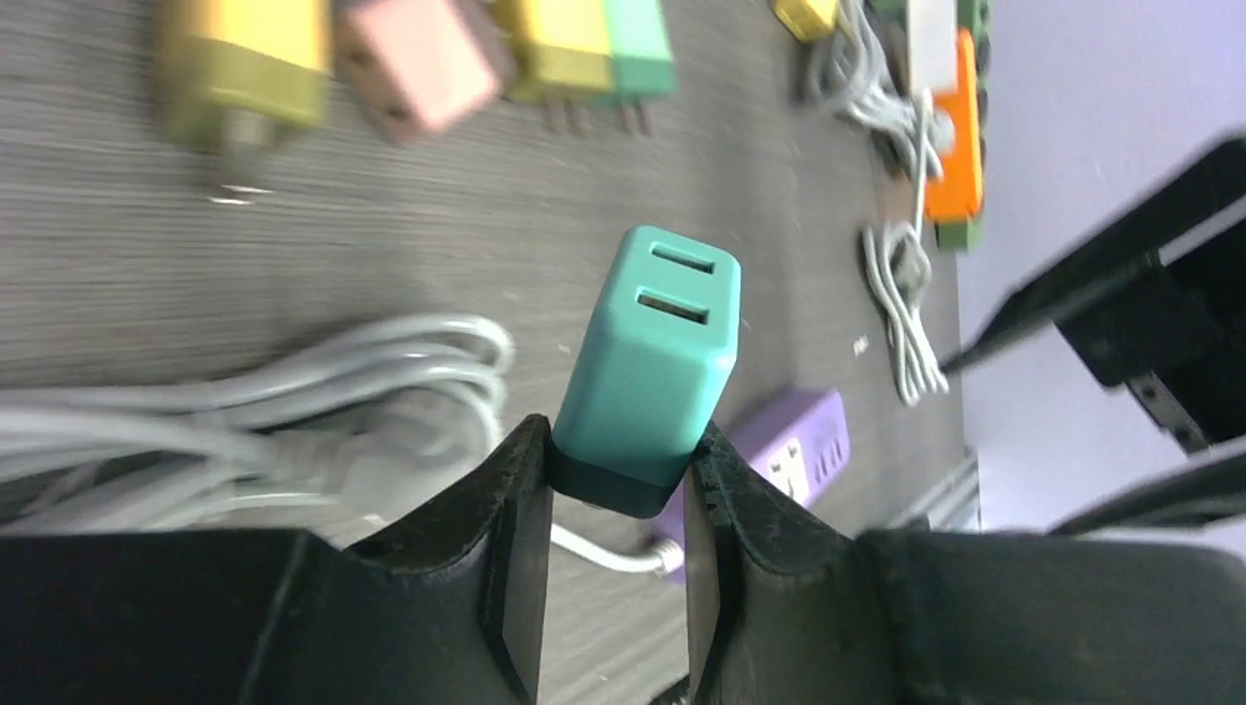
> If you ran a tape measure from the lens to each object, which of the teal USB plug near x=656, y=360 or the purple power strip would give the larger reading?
the purple power strip
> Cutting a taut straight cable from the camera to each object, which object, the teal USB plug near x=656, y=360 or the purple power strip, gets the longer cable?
the purple power strip
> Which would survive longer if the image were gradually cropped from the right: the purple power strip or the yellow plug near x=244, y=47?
the yellow plug
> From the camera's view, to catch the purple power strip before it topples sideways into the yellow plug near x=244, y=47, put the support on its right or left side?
left
